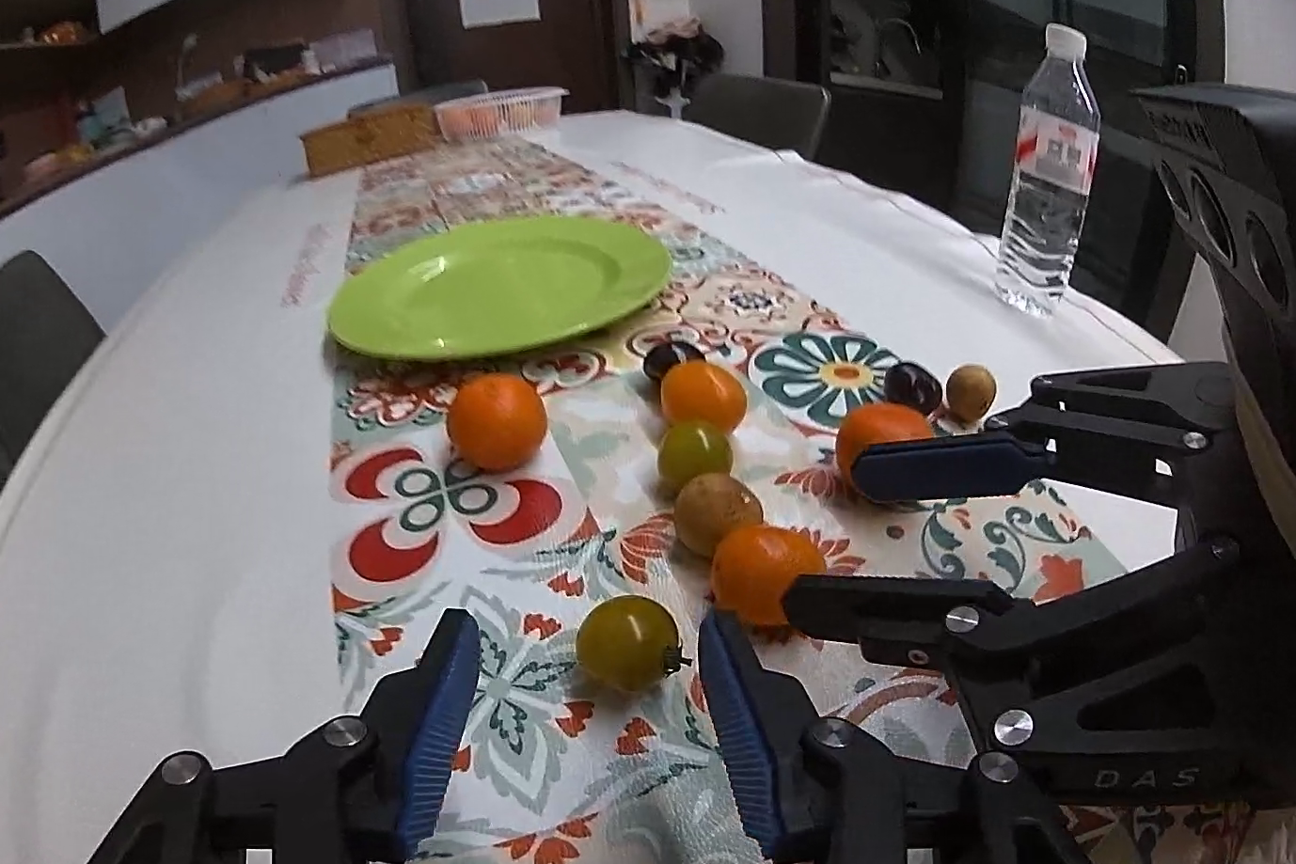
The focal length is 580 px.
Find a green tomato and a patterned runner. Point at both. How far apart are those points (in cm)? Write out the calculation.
Green tomato: at (627, 641), depth ≈ 14.4 cm
Patterned runner: at (499, 826), depth ≈ 12.7 cm
Difference in the image plane ≈ 5.7 cm
Depth difference = 14.4 - 12.7 = 1.7 cm
Straight-line distance = √(difference in the image plane² + depth difference²) = √(5.7² + 1.7²) = 5.9 cm
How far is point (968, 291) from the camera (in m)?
0.342
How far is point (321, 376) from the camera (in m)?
0.304
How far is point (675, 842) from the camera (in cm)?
12.1
